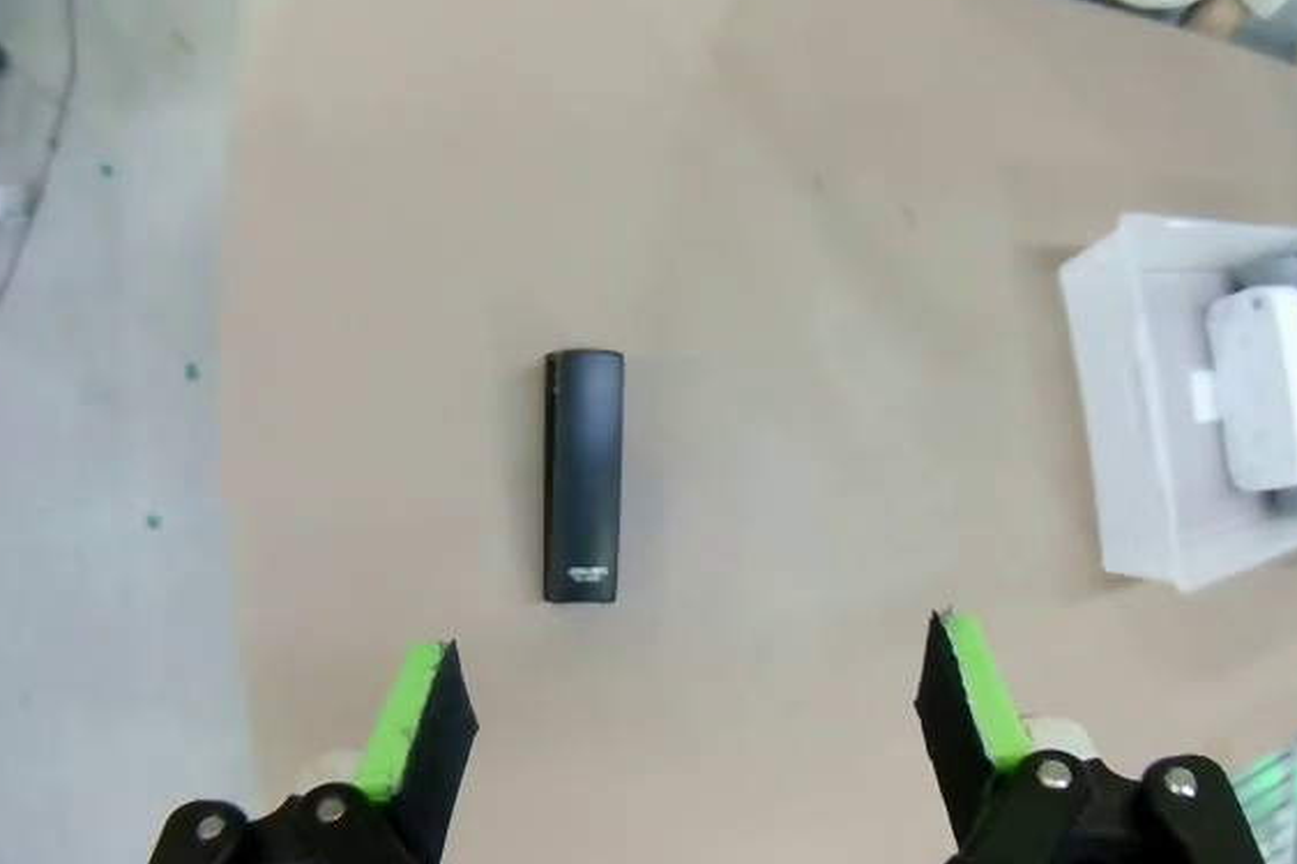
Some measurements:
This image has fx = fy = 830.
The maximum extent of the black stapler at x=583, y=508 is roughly 11.0 cm.
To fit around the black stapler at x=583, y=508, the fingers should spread 3.4 cm.
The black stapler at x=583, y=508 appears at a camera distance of 35.3 cm.
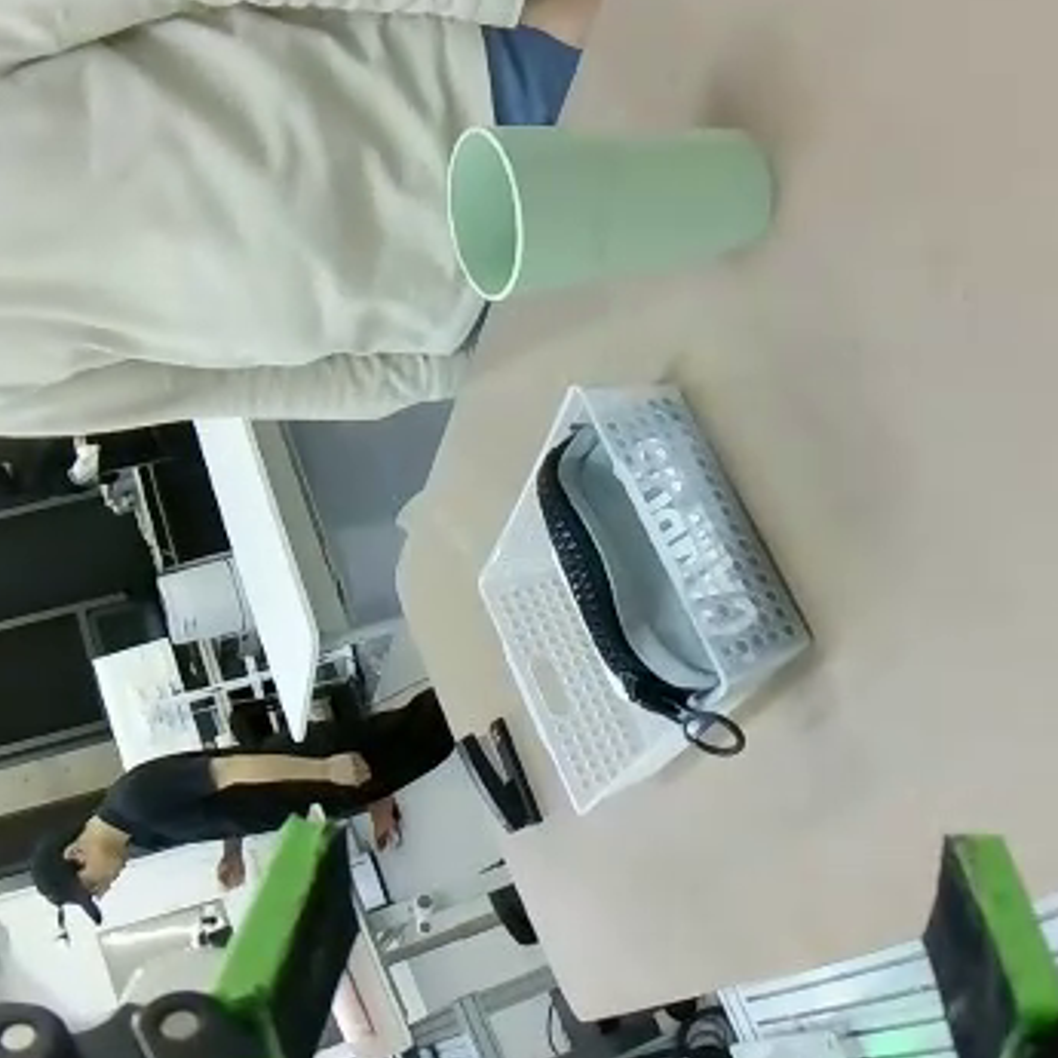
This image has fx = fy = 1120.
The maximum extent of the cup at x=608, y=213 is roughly 16.1 cm.
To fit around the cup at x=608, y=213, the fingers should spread 6.6 cm.
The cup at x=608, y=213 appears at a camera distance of 48.6 cm.
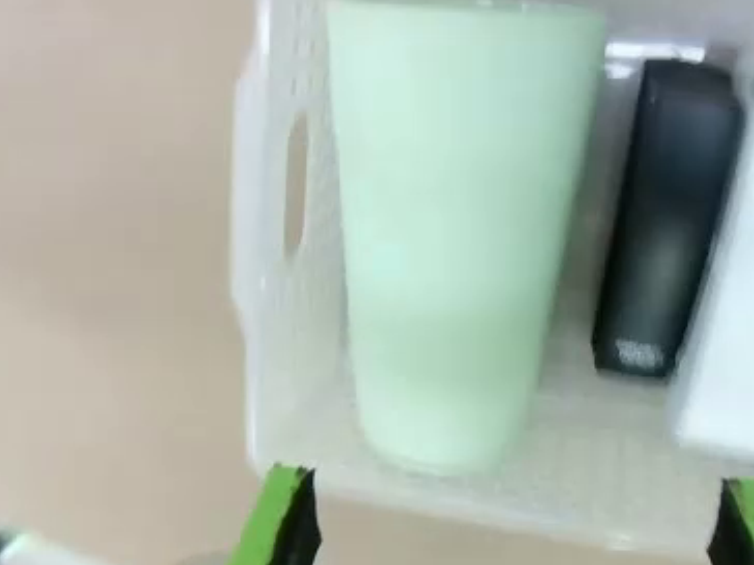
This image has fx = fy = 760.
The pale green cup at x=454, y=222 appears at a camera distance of 19.8 cm.
